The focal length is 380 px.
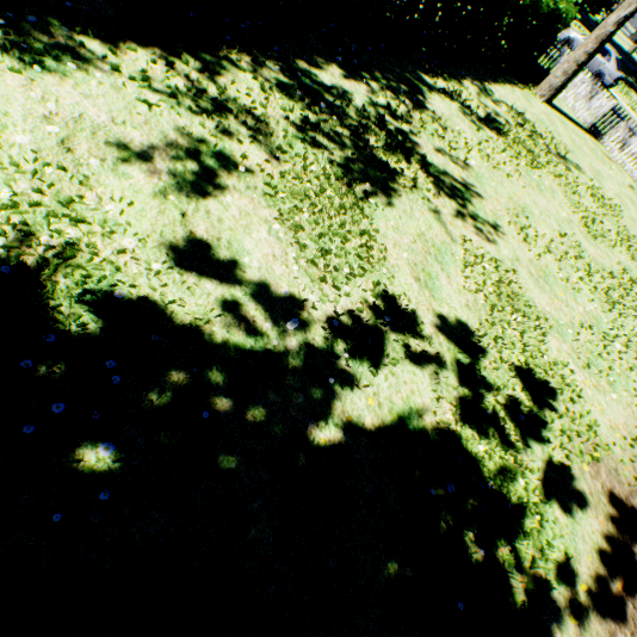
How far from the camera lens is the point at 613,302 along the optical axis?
8.50 meters

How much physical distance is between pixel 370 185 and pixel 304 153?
119cm

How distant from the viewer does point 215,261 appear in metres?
4.08

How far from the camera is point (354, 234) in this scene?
5.30 meters

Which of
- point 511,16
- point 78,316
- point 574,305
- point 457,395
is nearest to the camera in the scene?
point 78,316

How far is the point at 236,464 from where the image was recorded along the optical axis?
10.5ft

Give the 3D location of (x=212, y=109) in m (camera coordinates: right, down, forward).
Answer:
(-1.42, -2.83, 5.28)

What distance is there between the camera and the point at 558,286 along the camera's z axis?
25.2 ft

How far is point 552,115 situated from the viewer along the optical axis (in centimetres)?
1477

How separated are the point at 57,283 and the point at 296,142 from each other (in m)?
3.93

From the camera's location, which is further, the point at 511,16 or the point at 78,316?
the point at 511,16

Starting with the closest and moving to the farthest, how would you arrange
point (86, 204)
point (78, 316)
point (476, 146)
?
point (78, 316), point (86, 204), point (476, 146)

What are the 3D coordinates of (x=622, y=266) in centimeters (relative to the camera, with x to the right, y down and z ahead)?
(830, -141, 1015)

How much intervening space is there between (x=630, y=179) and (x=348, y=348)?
61.0ft

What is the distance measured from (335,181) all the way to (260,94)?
1804mm

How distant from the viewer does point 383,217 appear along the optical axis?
19.5 feet

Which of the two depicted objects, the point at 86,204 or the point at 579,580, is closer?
the point at 86,204

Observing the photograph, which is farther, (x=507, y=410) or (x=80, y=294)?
(x=507, y=410)

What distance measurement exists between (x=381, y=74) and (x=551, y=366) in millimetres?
7137

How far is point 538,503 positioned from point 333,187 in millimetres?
4953

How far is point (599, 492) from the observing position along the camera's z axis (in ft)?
16.9

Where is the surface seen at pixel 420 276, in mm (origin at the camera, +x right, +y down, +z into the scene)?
(1529, -625, 5649)

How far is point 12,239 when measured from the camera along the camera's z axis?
327cm
